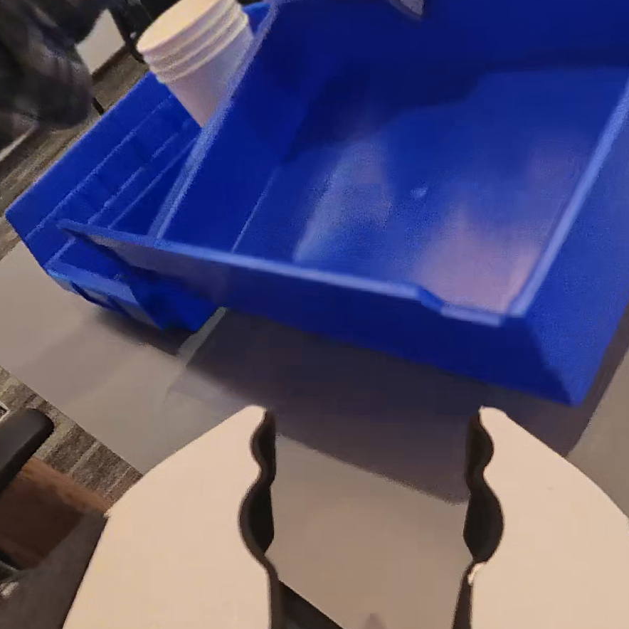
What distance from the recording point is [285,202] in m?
0.40

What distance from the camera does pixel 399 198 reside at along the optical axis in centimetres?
34.3

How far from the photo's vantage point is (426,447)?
285 millimetres

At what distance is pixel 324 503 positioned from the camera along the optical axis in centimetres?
29.3

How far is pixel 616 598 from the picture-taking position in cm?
6.8

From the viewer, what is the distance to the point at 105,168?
617 mm

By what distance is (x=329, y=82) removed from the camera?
1.407 feet

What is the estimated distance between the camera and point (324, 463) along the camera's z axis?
1.025ft
